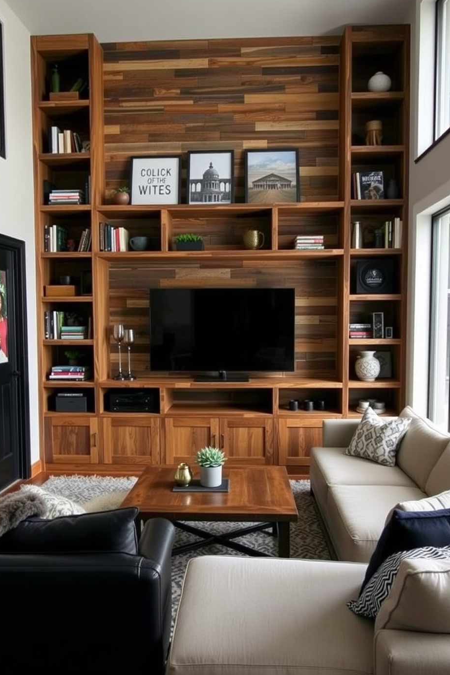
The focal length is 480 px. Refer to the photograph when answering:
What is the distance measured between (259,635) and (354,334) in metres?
3.22

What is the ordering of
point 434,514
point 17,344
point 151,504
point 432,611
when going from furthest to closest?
point 17,344, point 151,504, point 434,514, point 432,611

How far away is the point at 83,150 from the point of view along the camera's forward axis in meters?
4.40

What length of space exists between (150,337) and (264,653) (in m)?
3.39

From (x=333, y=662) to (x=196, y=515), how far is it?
1213 mm

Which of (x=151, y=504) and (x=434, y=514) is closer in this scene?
(x=434, y=514)

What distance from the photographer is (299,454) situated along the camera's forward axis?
4.17 meters

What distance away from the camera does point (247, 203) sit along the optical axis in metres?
4.23

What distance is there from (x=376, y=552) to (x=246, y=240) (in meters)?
3.22

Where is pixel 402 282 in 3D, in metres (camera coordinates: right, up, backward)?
(1.56, 0.48, -4.17)

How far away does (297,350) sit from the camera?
460cm

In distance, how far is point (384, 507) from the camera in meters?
2.41

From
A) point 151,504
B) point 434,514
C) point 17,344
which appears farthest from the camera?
point 17,344

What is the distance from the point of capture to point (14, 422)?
402 cm

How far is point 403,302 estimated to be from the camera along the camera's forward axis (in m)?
4.19

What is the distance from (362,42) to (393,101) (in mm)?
565

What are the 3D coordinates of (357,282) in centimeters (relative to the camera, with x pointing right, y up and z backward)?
(119, 50, -430)

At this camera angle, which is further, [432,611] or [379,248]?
[379,248]

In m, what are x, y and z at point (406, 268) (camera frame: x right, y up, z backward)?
(1.58, 0.60, -4.15)

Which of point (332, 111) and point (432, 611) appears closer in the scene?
point (432, 611)

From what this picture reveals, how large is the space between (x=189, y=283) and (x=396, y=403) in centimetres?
222

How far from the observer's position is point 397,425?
3137 mm

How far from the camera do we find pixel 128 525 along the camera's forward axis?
147 cm
